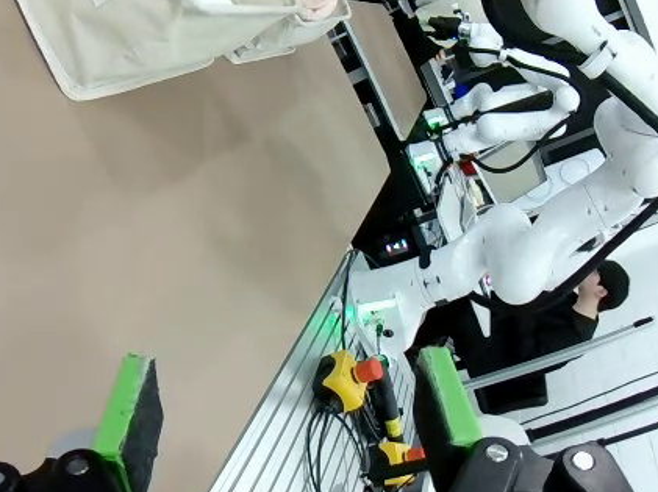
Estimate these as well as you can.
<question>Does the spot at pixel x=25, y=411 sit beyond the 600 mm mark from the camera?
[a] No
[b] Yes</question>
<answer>a</answer>
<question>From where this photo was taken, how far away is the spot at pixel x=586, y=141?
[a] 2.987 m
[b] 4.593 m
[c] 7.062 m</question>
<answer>b</answer>
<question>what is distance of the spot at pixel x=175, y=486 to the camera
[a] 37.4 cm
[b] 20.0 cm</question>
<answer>a</answer>
